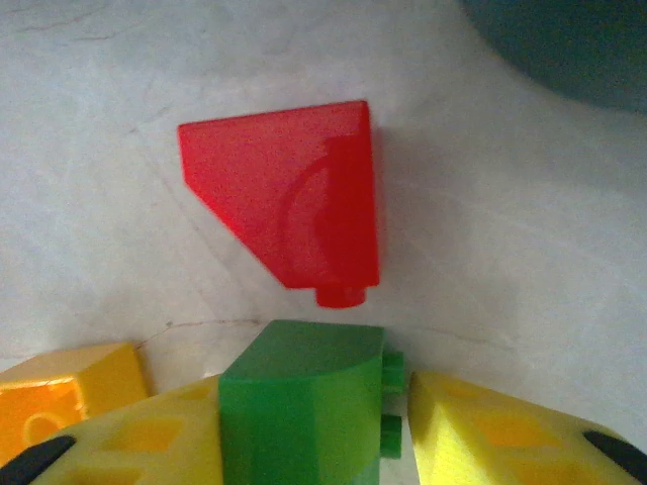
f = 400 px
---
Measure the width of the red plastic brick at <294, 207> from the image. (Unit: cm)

2.6 centimetres

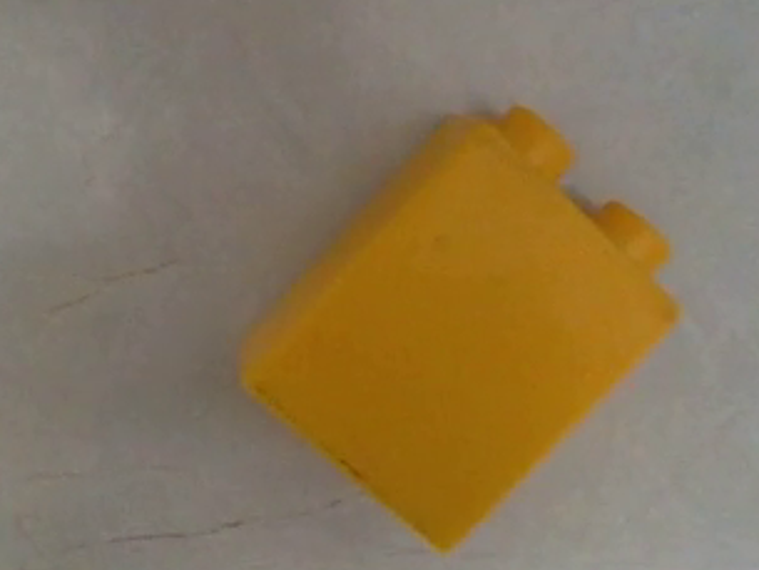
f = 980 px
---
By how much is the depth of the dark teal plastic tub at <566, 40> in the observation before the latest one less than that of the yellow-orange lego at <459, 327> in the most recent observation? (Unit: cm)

2.7 centimetres

